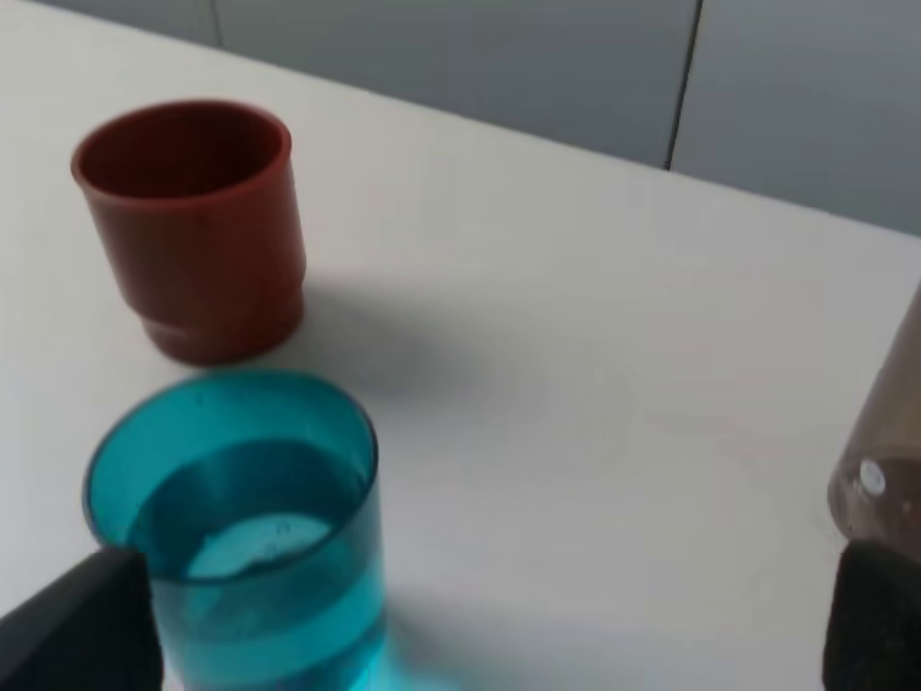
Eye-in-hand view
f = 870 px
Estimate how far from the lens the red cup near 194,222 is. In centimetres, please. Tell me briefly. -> Around 31.3 centimetres.
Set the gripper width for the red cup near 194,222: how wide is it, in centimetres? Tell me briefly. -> Best guess: 7.3 centimetres.
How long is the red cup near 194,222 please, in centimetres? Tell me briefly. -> I make the red cup near 194,222 about 10.8 centimetres.
